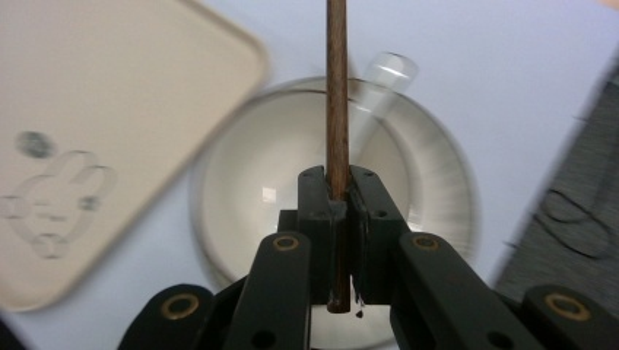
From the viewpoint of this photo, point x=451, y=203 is 8.4 inches away.
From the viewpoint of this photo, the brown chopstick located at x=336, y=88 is 3.9 inches away.
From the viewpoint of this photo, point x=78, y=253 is 8.9 inches away.
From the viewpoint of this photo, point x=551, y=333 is 2.0 inches away.
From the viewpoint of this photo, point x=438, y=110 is 10.3 inches away.
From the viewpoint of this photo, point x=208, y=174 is 7.1 inches away.
